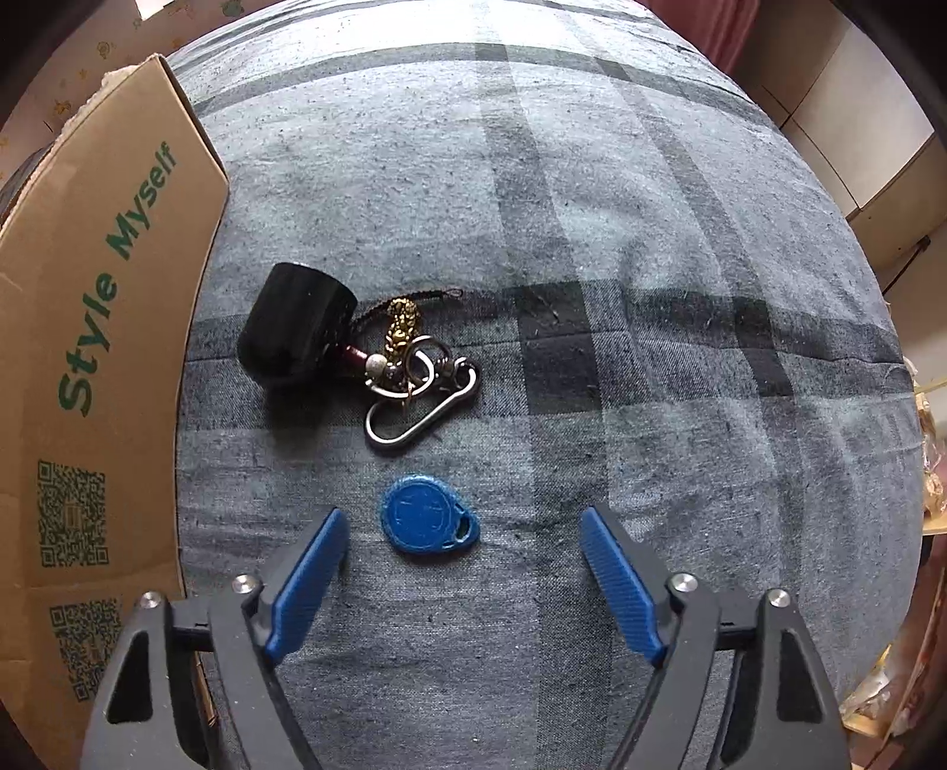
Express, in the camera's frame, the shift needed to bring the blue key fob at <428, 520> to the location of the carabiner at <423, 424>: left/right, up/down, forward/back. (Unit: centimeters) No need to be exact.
0 left, then 3 up, then 1 forward
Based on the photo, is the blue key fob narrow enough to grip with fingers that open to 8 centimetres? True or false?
True.
